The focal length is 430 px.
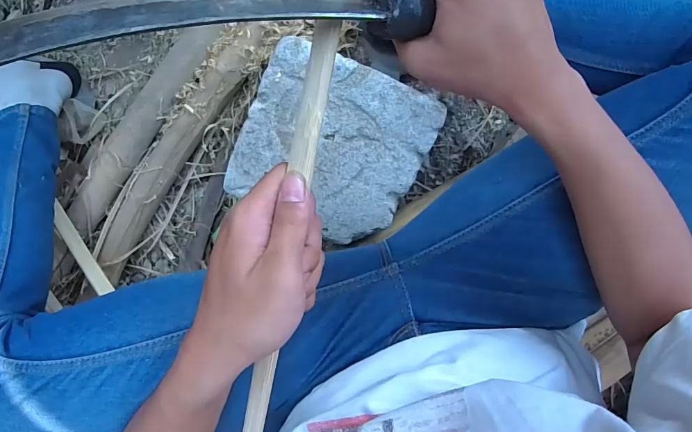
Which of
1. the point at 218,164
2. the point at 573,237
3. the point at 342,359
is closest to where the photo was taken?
the point at 573,237

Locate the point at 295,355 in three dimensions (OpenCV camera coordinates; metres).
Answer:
(-0.043, 0.122, 0.358)

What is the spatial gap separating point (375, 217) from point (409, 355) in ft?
0.632

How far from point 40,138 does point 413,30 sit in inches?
18.19

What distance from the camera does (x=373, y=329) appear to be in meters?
0.351

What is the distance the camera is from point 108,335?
30.4cm

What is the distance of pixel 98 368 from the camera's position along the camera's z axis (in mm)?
290

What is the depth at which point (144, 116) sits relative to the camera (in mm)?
478

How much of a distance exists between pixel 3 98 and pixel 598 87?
0.673 meters

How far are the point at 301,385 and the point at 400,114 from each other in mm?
286

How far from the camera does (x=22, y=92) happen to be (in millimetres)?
416

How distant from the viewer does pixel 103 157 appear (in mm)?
486

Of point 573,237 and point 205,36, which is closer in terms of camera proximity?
point 573,237

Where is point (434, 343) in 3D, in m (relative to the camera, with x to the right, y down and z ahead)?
(0.069, 0.095, 0.312)

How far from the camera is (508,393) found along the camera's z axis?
223 millimetres

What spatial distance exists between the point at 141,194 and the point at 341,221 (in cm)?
26.1

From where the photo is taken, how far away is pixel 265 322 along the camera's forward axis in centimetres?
21.7

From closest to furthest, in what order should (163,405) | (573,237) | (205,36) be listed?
(163,405) < (573,237) < (205,36)

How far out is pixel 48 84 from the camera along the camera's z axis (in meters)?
0.448

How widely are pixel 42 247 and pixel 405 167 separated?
0.413 meters

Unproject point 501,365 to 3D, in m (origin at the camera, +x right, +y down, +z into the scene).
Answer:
(0.117, 0.106, 0.286)

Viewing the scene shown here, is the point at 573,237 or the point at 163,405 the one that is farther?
the point at 573,237

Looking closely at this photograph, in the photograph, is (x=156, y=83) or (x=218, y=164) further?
(x=218, y=164)
